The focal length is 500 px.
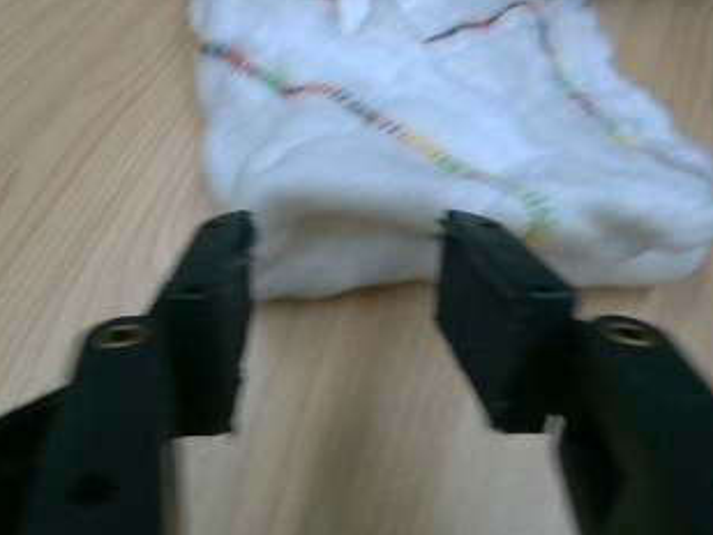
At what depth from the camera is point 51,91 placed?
0.662 ft

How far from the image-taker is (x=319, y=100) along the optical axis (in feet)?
0.486

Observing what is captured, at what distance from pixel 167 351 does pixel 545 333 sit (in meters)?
0.058

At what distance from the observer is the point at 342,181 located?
0.426 ft

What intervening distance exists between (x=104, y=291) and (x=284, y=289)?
6.1 cm

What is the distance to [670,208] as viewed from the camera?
0.456ft

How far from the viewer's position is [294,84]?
0.501 feet

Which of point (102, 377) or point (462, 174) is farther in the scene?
point (462, 174)

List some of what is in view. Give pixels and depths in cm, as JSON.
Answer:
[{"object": "cloth", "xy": [425, 102], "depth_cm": 14.9}]

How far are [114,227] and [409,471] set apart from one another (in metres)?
0.125

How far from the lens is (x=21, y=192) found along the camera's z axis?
0.175m

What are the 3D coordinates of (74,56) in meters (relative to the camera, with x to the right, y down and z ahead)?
(-0.126, -0.095, 0.212)

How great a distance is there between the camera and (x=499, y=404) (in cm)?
8.5

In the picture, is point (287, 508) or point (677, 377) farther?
point (287, 508)

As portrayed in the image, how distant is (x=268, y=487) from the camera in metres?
0.130

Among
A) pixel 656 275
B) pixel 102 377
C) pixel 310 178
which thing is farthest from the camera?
pixel 656 275

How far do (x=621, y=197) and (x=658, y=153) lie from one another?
0.178ft

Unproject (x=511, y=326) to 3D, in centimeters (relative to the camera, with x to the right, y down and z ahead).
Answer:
(2.4, 0.9, 7.9)
